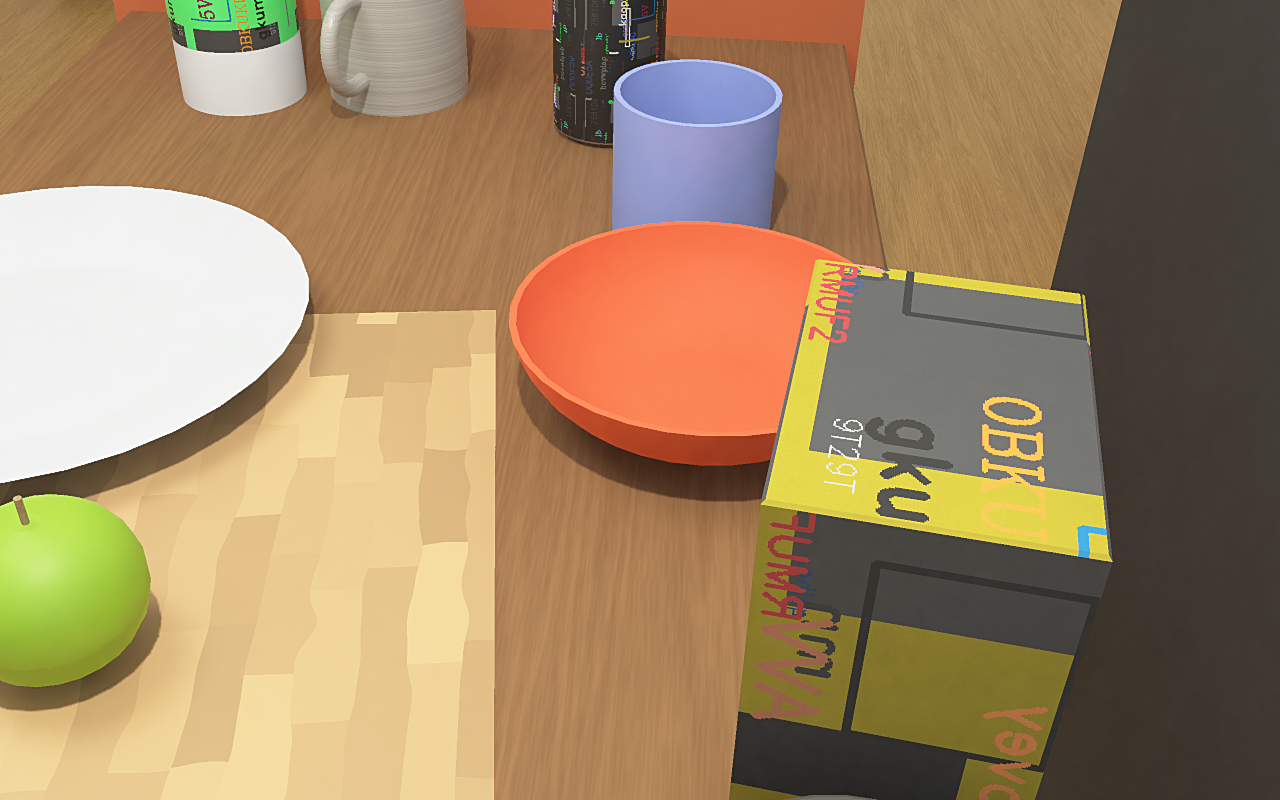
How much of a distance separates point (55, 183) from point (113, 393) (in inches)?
8.76

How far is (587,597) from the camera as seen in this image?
0.472 meters

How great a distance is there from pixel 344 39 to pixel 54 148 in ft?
0.586

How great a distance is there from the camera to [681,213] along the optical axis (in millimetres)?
644

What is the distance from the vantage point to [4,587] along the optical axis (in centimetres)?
39.7

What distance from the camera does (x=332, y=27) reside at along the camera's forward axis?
741 millimetres

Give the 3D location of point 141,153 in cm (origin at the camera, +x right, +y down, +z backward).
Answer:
(-28.8, -14.2, -75.2)

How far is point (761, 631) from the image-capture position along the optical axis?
0.257 m

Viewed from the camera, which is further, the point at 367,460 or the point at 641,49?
the point at 641,49

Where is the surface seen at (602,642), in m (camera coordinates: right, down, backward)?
(-0.013, 0.085, -0.454)

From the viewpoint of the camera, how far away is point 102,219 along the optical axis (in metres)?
0.658

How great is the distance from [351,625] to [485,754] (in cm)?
7.6

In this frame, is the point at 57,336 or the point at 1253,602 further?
the point at 1253,602

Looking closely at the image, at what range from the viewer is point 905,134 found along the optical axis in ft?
7.690

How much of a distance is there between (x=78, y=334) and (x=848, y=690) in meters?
0.453

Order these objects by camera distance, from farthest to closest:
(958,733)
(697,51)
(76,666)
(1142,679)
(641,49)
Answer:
(697,51), (1142,679), (641,49), (76,666), (958,733)

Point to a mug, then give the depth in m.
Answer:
(694,155), 0.625 m

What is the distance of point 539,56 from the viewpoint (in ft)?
2.910
